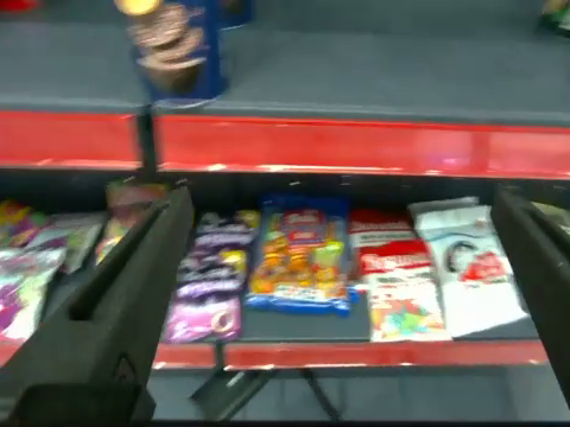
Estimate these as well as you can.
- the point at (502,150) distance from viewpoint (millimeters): 287
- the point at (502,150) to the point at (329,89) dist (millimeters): 143
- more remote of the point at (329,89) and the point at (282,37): point at (282,37)
